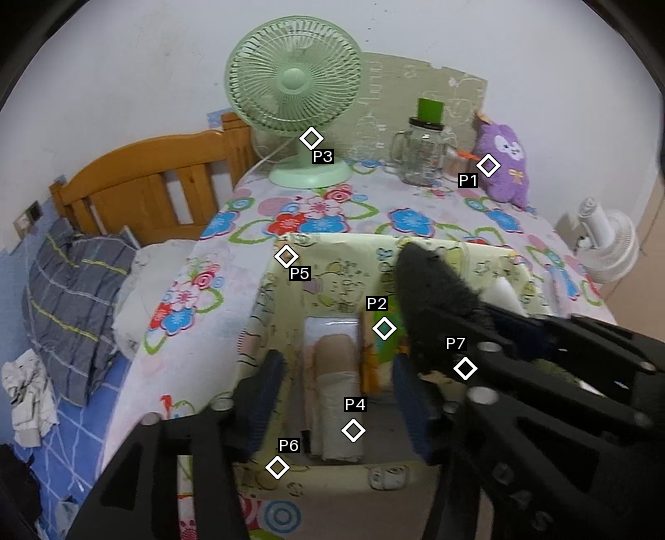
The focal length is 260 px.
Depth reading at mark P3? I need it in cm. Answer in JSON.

{"value_cm": 44.2}

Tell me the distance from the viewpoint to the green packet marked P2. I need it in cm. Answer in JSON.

{"value_cm": 17.2}

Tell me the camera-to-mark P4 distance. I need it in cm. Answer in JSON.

{"value_cm": 14.8}

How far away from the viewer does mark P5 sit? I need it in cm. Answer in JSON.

{"value_cm": 17.1}

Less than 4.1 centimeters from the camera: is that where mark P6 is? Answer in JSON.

{"value": false}

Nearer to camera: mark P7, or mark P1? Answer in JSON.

{"value": "mark P7"}

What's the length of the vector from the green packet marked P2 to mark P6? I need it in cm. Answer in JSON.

{"value_cm": 11.5}

